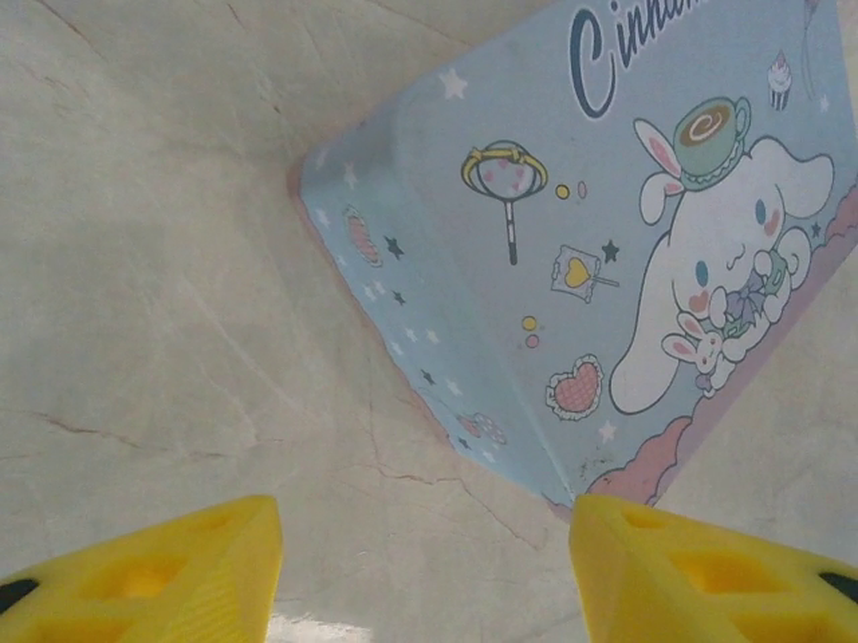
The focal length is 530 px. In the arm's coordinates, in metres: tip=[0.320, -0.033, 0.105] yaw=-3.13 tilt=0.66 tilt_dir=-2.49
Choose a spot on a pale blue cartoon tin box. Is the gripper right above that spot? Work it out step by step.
Pale blue cartoon tin box: pixel (582, 228)
Spot straight below the gripper: (277, 417)
Gap right in the picture: about 0.051 m
Gap up in the picture: about 0.054 m
Picture right, in the arm's axes = (cos(yaw), sin(yaw)) = (cos(-3.13), sin(-3.13)) = (-1.000, -0.012)
Picture up, in the arm's axes = (-sin(yaw), cos(yaw)) = (0.012, -1.000)
Move = gap right * picture right + gap up * picture up = 0.051 * (-1.000, -0.012) + 0.054 * (0.012, -1.000) = (-0.050, -0.055) m
Goal = tip + move = (0.320, -0.033) + (-0.050, -0.055) = (0.270, -0.088) m
Distance to move = sqrt((-0.050)^2 + (-0.055)^2) = 0.074 m
Lined up (within 0.02 m)? 0.074 >= 0.02, so no
